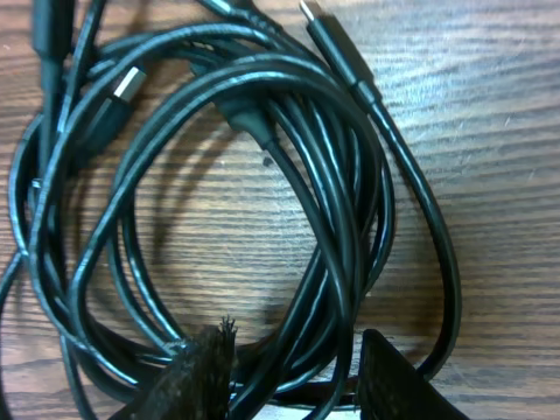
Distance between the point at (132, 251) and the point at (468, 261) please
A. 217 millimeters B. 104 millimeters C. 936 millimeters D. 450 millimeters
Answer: B
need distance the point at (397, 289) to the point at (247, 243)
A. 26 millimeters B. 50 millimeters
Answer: B
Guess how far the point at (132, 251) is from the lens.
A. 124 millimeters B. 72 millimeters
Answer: A
